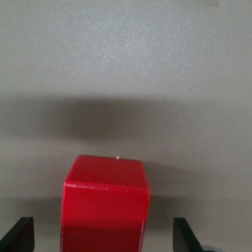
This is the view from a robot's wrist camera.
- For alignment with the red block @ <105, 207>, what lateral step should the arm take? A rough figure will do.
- Laterally, the red block @ <105, 207> lies away from the gripper tips by 3 mm to the right.
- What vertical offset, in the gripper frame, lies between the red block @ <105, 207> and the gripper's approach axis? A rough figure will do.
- In gripper coordinates, the vertical delta from the gripper's pointing axis to the red block @ <105, 207> is 23 mm up.
